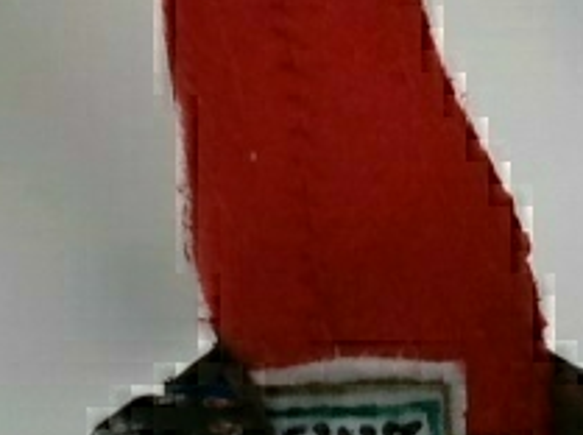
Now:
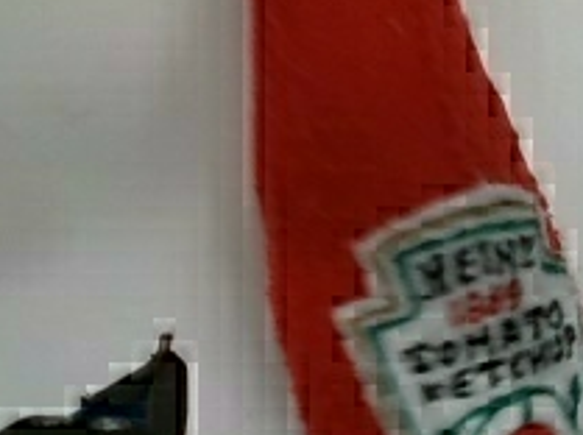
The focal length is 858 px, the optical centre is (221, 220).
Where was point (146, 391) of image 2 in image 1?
on the gripper
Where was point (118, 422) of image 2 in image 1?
on the gripper
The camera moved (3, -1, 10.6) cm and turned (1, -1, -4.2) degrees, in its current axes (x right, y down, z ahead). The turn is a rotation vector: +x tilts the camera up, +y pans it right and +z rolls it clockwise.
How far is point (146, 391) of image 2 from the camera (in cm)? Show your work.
In image 1: it moves with the camera, so can't triangulate
Depth by eye ≈ 13.5 cm
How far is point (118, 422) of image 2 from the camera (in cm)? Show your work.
In image 1: it moves with the camera, so can't triangulate
Depth by eye ≈ 12.5 cm
